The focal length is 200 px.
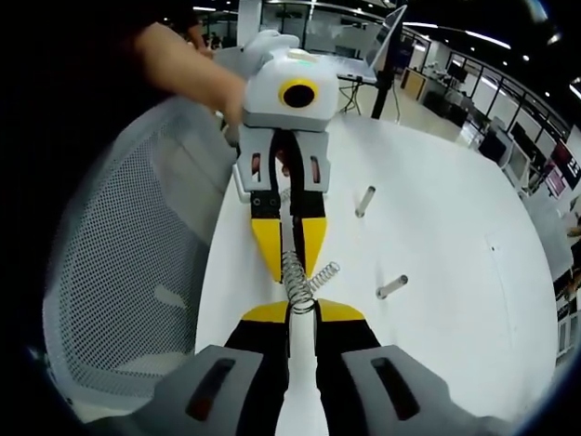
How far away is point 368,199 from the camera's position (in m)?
0.272

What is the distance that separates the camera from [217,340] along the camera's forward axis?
182 millimetres

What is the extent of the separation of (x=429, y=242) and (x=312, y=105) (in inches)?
11.82

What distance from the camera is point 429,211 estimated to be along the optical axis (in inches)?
12.67

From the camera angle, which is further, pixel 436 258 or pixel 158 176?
pixel 436 258

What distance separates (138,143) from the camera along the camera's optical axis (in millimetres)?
178

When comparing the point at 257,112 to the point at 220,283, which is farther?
the point at 220,283

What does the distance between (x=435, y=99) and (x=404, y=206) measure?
5231 millimetres

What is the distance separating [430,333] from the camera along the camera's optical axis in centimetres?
18.7

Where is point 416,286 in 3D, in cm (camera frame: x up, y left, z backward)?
(-10.1, -18.3, -23.1)

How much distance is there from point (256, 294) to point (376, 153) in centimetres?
39.9

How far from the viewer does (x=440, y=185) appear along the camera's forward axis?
378 mm

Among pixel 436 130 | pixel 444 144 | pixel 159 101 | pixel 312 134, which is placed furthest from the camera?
pixel 436 130

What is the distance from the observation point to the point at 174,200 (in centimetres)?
23.3

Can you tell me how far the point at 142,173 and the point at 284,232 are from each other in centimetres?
20.8

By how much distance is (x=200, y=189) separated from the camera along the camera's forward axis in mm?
282

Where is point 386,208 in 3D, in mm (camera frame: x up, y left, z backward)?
(16, -167, -317)

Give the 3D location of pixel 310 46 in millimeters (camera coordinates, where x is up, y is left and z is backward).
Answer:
(4414, -458, -3635)

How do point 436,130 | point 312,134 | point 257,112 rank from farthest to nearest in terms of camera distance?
point 436,130 → point 312,134 → point 257,112

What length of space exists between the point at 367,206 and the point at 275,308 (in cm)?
26.5

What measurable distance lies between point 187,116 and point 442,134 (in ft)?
13.496

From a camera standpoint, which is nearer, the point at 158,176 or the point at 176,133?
the point at 158,176

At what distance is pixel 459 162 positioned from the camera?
0.478 m
